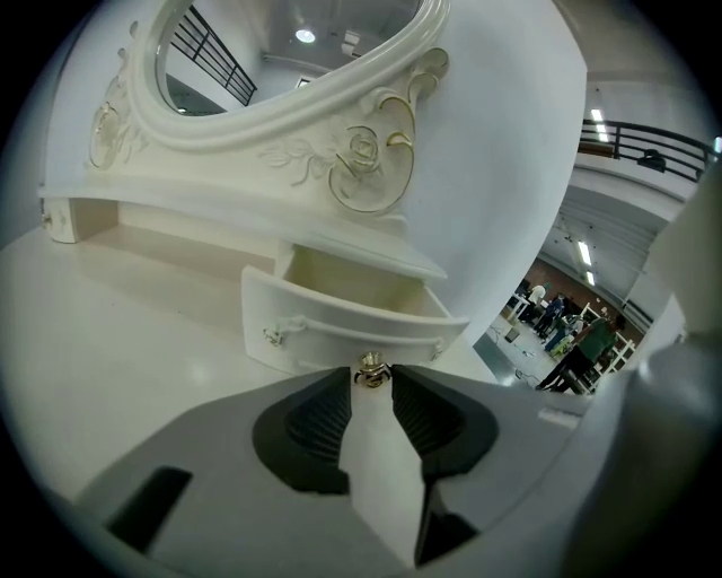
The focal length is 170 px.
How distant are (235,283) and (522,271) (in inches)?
30.64

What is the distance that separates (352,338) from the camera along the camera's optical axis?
0.355 ft

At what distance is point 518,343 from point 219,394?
15.937 feet

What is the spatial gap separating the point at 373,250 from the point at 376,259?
0.011 meters

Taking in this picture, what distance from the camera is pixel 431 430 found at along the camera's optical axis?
63mm

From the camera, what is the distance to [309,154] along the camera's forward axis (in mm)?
191

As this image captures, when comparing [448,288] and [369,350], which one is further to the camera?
[448,288]

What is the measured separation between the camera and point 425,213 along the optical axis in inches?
12.21

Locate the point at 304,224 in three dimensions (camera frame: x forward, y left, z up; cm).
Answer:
(14.9, 5.6, 6.0)

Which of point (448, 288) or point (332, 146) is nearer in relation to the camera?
point (332, 146)

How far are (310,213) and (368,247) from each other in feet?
0.318

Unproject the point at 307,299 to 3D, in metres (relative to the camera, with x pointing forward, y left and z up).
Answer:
(0.100, 0.034, -0.007)

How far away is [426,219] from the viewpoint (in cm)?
31.7

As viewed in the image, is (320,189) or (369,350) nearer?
(369,350)

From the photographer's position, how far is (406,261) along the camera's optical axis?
0.542 ft

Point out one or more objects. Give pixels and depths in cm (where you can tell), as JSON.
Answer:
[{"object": "mirror", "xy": [282, 45]}, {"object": "carved rose", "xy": [361, 147], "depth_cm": 18.4}, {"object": "drawer", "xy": [339, 324], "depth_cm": 10.4}, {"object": "small brass knob", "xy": [369, 370]}]

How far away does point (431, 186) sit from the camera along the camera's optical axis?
284mm

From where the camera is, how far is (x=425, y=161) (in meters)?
0.258
